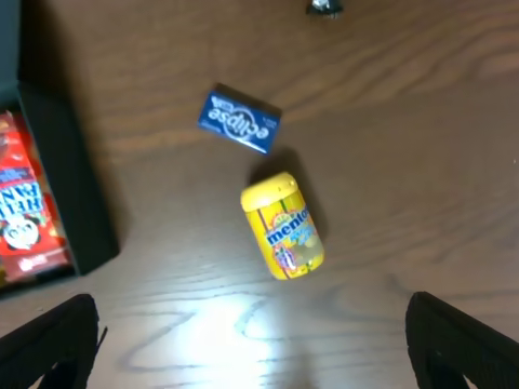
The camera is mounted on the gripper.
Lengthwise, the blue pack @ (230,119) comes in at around 7.5 centimeters.
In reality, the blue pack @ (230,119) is 3.5 centimeters wide.
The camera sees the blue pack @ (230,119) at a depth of 34.7 centimeters.
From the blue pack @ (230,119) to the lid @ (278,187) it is 8.6 centimeters.
